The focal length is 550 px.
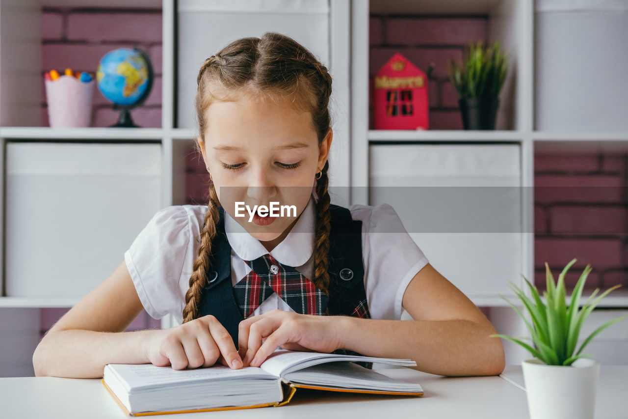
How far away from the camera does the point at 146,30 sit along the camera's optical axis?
1.75m

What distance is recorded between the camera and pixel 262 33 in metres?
1.54

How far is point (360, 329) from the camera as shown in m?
0.78

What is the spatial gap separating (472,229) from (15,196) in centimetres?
124

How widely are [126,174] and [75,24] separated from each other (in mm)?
604

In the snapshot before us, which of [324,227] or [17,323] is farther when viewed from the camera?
[17,323]

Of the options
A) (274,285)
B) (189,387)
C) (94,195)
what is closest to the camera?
(189,387)

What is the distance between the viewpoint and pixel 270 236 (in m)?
1.05

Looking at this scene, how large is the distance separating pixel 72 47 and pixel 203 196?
63 centimetres

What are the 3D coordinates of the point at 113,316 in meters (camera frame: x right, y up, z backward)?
(-0.36, -0.19, -0.99)

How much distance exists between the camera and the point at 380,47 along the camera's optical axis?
1.81 m

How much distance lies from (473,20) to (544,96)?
16.6 inches

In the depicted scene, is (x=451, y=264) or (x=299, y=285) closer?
(x=299, y=285)

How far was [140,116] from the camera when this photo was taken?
1748 millimetres

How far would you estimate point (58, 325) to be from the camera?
94 centimetres

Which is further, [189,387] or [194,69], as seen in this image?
[194,69]

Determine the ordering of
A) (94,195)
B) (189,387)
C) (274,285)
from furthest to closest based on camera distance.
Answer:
(94,195) → (274,285) → (189,387)

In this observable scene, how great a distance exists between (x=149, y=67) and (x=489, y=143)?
984 mm

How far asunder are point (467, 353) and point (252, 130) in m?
0.48

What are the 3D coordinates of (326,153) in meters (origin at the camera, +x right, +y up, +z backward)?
(0.02, 0.11, -1.08)

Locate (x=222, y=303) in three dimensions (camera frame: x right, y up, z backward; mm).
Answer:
(-168, -171, -1015)

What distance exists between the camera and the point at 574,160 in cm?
182

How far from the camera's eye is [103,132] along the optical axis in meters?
1.48
